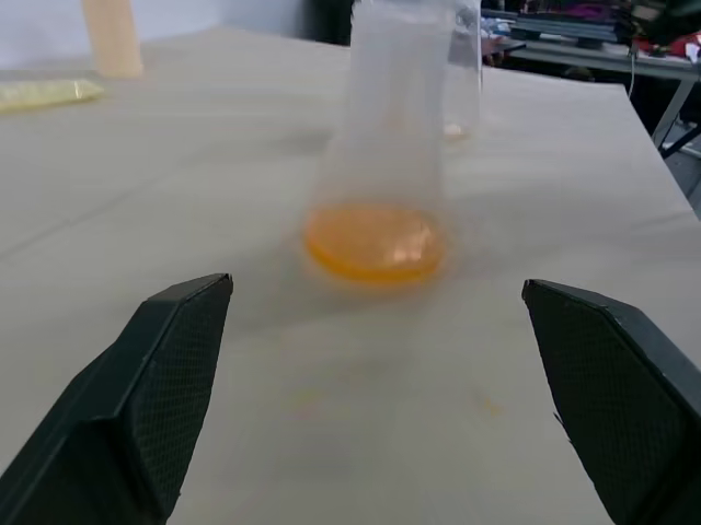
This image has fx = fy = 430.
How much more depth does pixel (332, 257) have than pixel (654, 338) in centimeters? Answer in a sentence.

Along the optical axis, pixel (332, 257) is offset behind pixel (654, 338) by 16.1 cm.

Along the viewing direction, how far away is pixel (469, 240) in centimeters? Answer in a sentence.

The estimated depth of pixel (469, 240) from the camera is 26.2 cm.

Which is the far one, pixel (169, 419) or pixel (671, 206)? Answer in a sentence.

Between pixel (169, 419) and pixel (671, 206), the greater distance from the camera belongs to pixel (671, 206).

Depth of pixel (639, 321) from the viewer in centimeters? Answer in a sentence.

The camera sees pixel (639, 321) at a depth of 7.2 cm.

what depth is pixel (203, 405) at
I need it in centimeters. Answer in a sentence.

In this image, the depth of pixel (203, 405) is roughly 8.2 cm.

